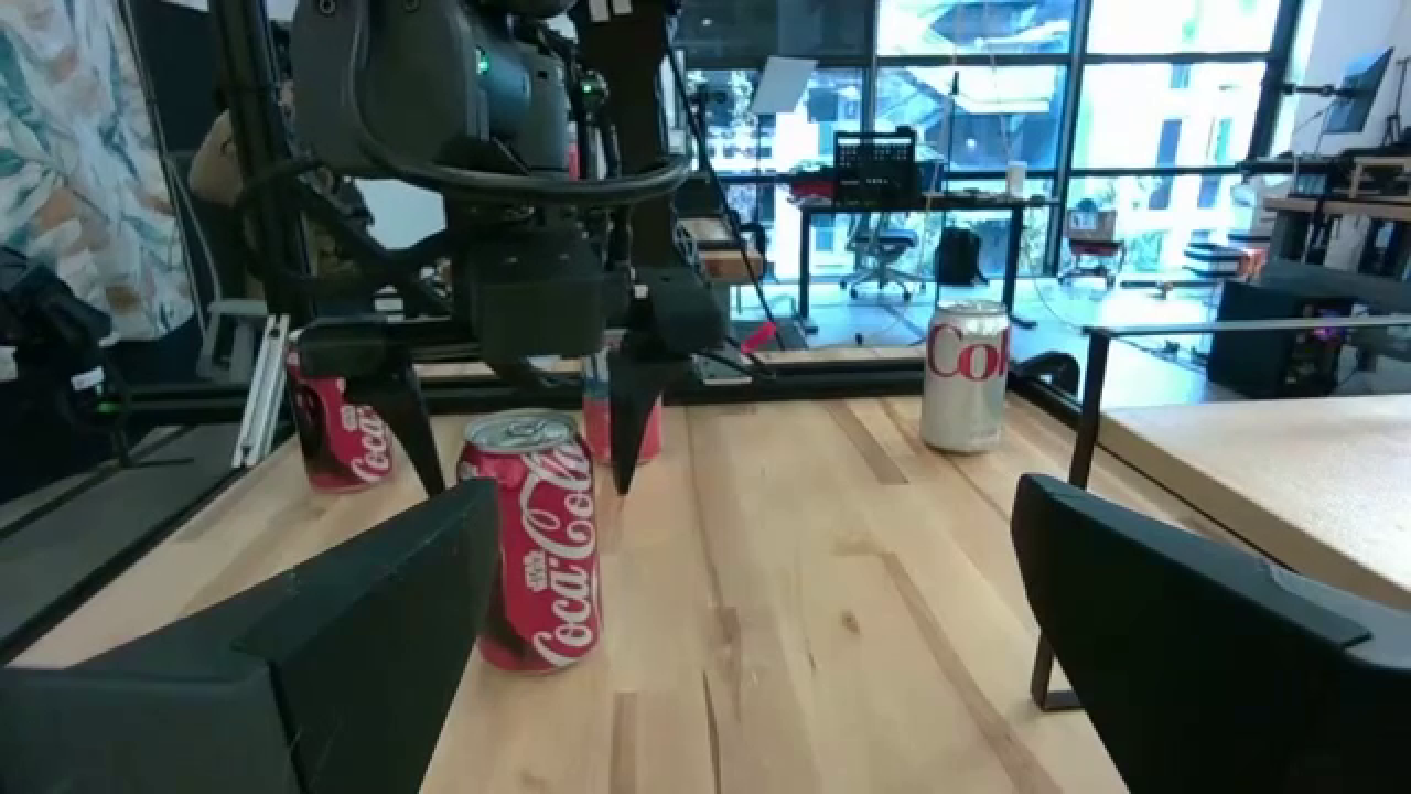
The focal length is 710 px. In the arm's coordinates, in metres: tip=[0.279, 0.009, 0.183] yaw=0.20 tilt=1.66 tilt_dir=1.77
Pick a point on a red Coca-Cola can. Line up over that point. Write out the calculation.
Red Coca-Cola can: pixel (525, 451)
Going straight down, the gripper lands: below the picture
Error right in the picture ≈ -0.098 m
Error up in the picture ≈ 0.214 m
Picture right, in the arm's axes = (cos(yaw), sin(yaw)) = (cos(0.20), sin(0.20)) = (0.980, 0.199)
Picture up, in the arm's axes = (-sin(yaw), cos(yaw)) = (-0.199, 0.980)
Move = error right × picture right + error up × picture up = -0.098 × (0.980, 0.199) + 0.214 × (-0.199, 0.980) = (-0.139, 0.190) m
Goal = tip + move = (0.279, 0.009) + (-0.139, 0.190) = (0.140, 0.199) m
Distance to move = √((-0.139)² + 0.190²) = 0.235 m
Lined up before the move (within 0.02 m)? 0.235 ≥ 0.02, so no
